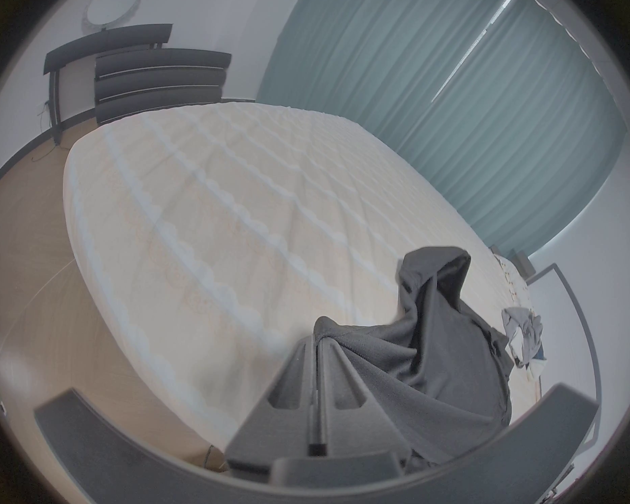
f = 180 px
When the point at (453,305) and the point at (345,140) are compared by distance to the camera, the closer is the point at (453,305).
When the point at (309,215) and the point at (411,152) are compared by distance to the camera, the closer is the point at (309,215).
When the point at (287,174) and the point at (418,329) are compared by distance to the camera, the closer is the point at (418,329).
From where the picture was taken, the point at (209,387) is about 94 millimeters away.
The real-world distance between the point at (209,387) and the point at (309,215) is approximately 216 millimeters.
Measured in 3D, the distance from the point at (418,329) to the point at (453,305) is 168 millimeters.
